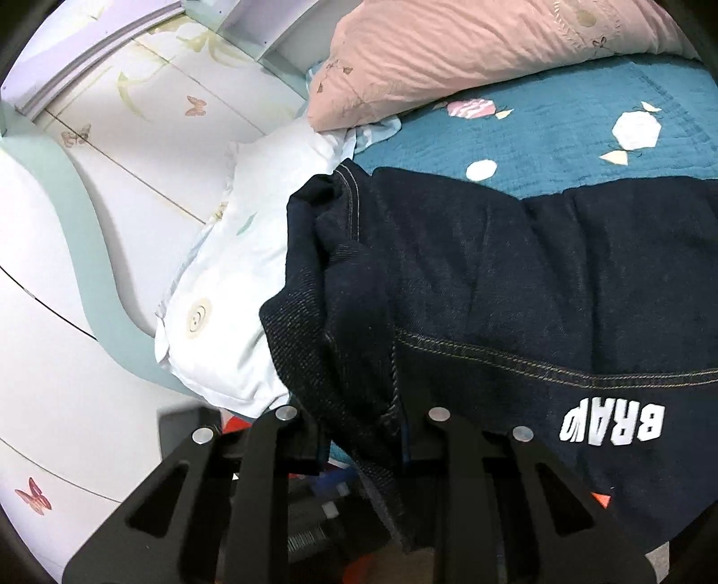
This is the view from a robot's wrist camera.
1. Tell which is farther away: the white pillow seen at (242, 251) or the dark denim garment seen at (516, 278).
The white pillow.
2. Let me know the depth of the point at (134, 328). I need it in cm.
Approx. 48.1 centimetres.
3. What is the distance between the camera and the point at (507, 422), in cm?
Approx. 13.2 centimetres.
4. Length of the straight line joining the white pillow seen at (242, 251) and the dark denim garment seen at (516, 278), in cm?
Approx. 41.8 centimetres.
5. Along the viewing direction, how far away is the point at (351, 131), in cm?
Approx. 50.9 centimetres.
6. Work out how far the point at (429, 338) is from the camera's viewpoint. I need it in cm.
Approx. 17.9 centimetres.
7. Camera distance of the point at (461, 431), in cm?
Approx. 6.2 centimetres.
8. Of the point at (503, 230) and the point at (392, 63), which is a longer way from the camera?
The point at (392, 63).
